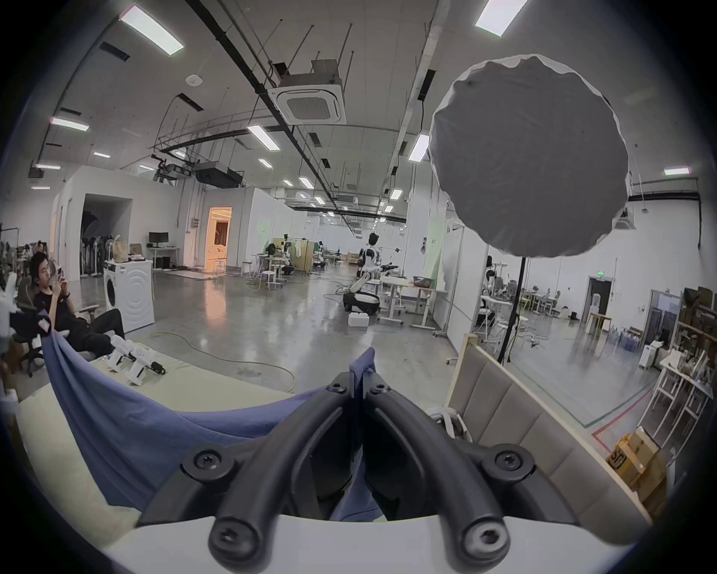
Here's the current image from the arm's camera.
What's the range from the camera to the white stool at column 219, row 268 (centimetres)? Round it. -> It's about 615 cm away.
